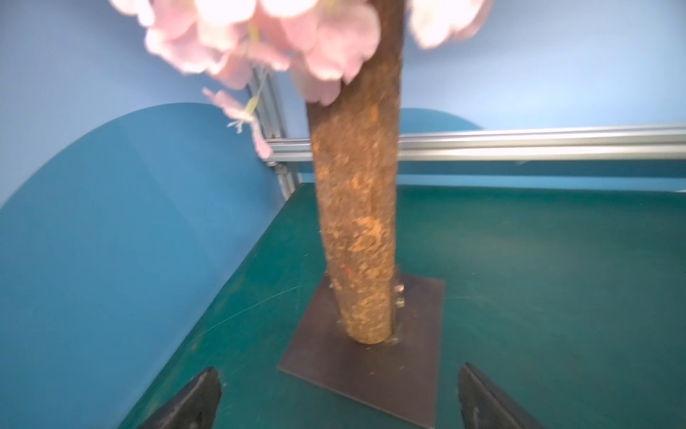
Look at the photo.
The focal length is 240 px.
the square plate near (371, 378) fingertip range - 135mm
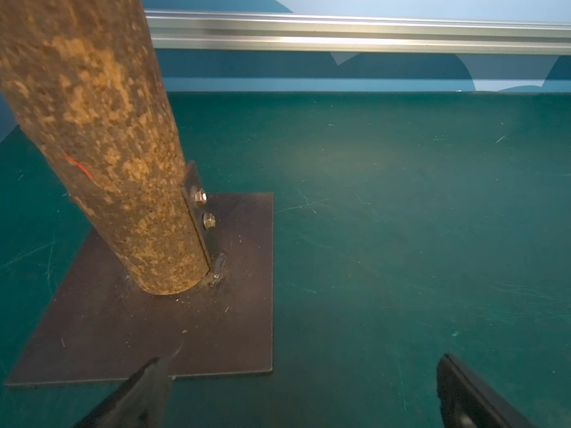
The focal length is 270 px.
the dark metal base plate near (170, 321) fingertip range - 106mm
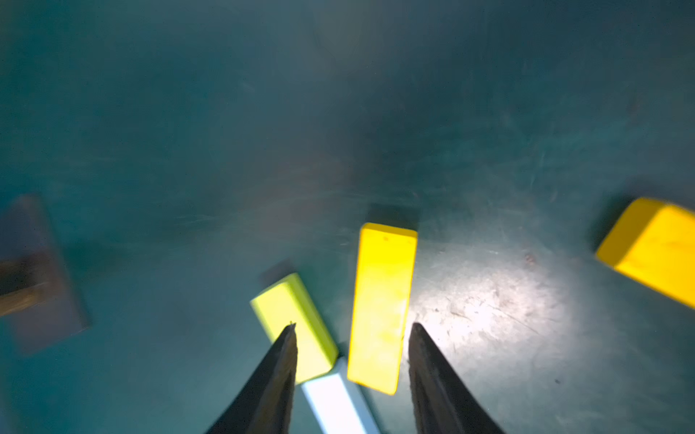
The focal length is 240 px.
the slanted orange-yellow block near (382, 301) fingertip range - 45mm
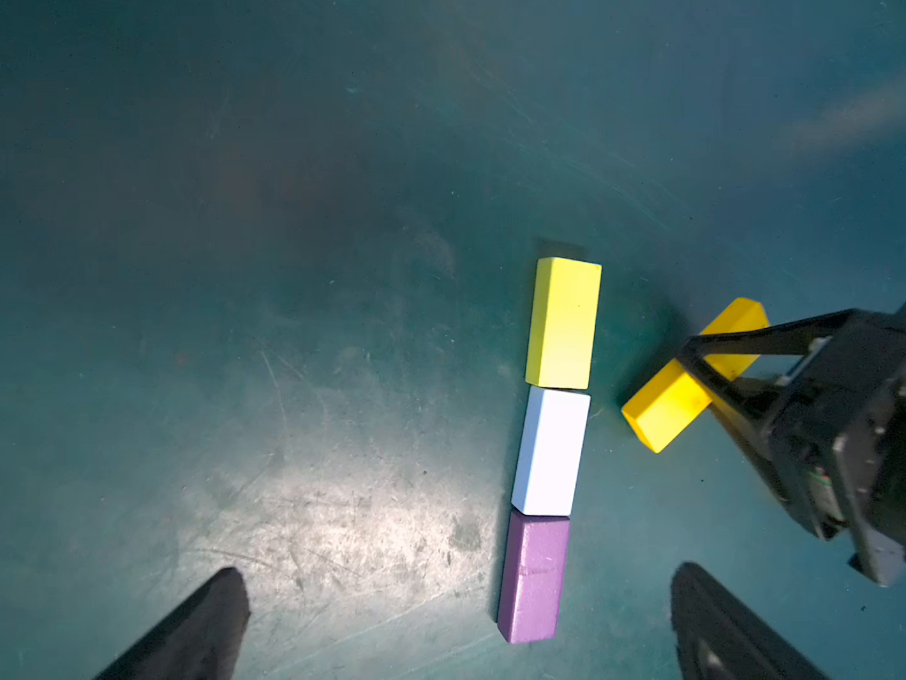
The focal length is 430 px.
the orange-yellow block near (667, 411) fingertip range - 167mm
